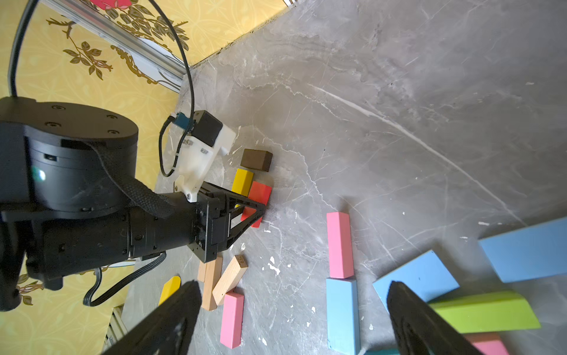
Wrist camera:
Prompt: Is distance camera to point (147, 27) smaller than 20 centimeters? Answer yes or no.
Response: no

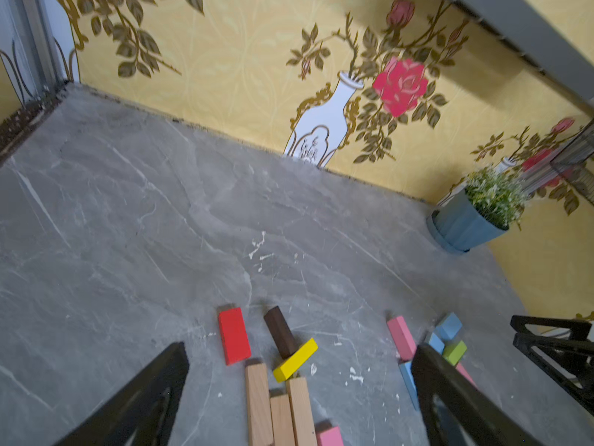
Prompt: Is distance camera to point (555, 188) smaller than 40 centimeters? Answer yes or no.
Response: no

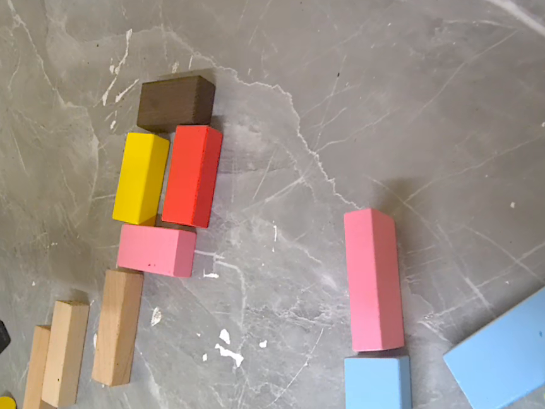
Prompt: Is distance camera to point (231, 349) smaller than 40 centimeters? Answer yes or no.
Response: yes

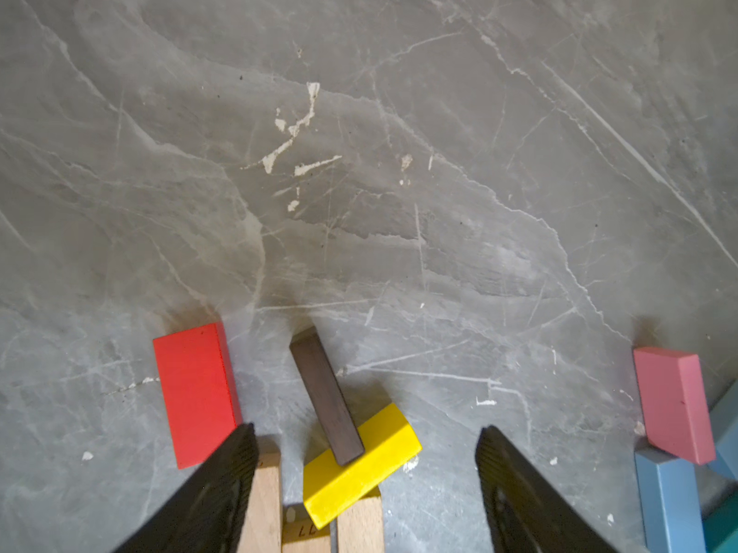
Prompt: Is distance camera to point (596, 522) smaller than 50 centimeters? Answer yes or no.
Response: yes

